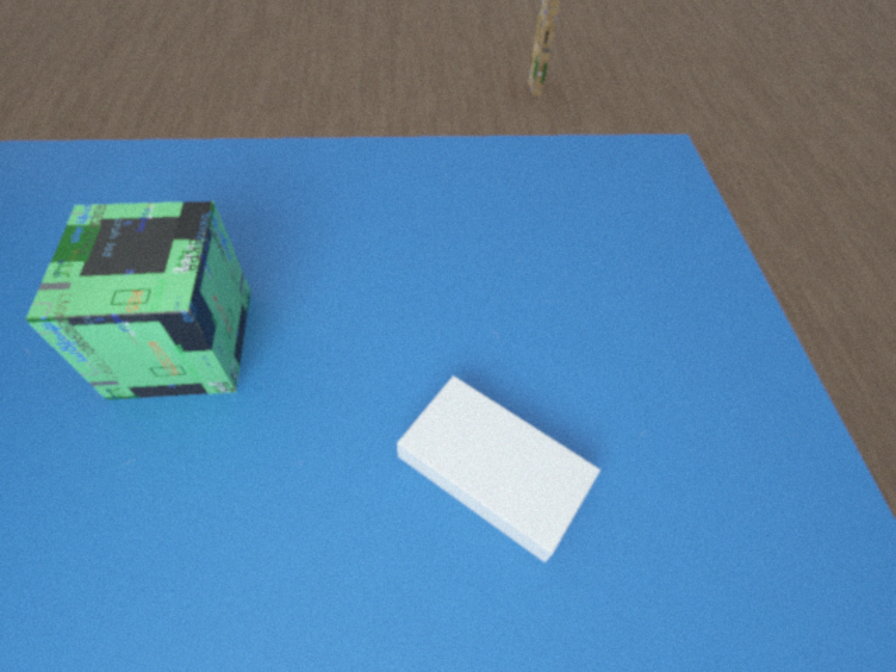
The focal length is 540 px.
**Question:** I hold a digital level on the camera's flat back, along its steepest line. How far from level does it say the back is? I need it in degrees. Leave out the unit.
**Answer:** 35

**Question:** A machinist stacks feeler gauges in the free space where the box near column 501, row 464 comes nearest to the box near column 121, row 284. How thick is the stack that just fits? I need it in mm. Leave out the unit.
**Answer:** 124

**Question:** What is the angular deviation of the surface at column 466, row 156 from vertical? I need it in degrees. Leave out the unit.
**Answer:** 90

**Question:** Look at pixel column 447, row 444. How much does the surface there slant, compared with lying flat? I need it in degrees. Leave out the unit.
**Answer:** 0

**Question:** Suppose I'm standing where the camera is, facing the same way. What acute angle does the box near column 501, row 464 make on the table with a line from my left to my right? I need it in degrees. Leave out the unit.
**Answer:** 36

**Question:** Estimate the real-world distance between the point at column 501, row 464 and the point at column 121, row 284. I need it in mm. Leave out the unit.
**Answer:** 247

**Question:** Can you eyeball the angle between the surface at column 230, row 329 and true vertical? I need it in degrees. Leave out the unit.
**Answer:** 0

